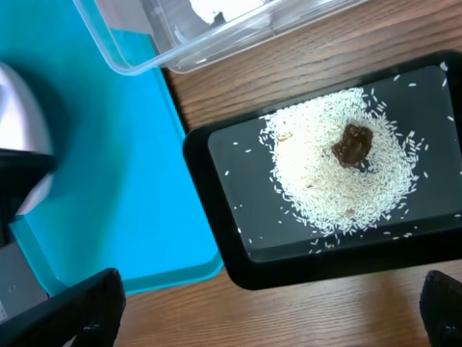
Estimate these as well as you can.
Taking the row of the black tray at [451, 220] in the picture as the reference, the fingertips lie below it.
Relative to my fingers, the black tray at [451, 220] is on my right.
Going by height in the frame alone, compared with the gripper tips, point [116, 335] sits lower.
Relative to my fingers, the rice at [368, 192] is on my right.
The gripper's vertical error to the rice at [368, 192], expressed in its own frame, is 8.2 centimeters down.
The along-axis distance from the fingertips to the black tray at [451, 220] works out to 19.8 centimeters.
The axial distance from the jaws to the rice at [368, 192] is 21.6 centimeters.
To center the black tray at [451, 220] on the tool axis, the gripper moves 18.4 centimeters right and 10.5 centimeters down.
